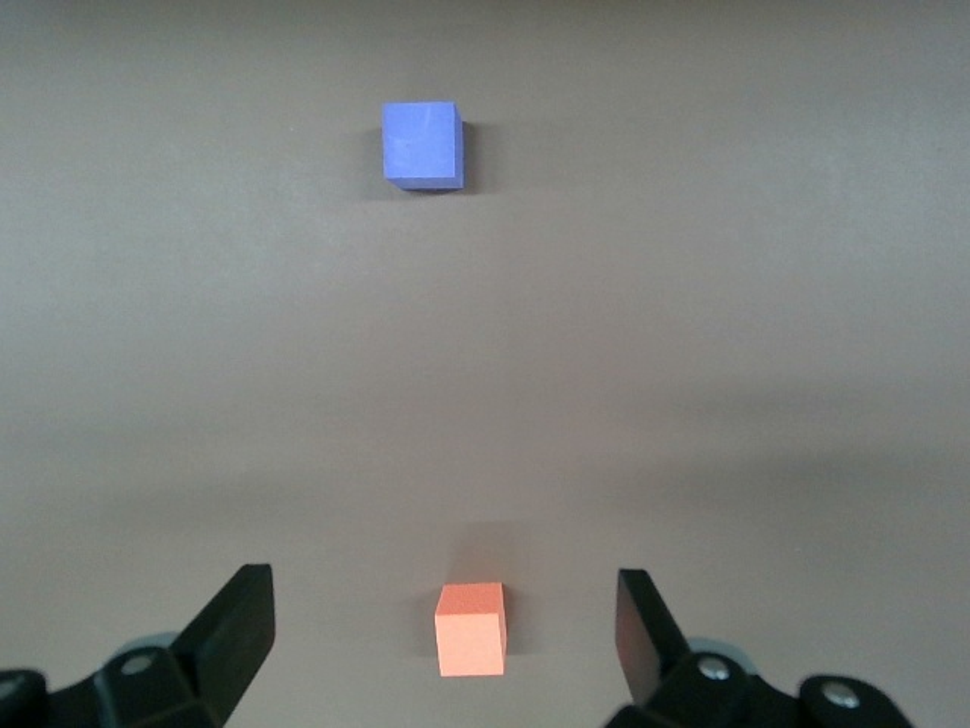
Horizontal and vertical move so the jaws point at the blue block at (422, 129)? (in metres) Use signs: + is left and down. Answer: 0.040, -0.215
What's the depth of the blue block at (422, 129) in this frame? (in metres) Answer: 0.476
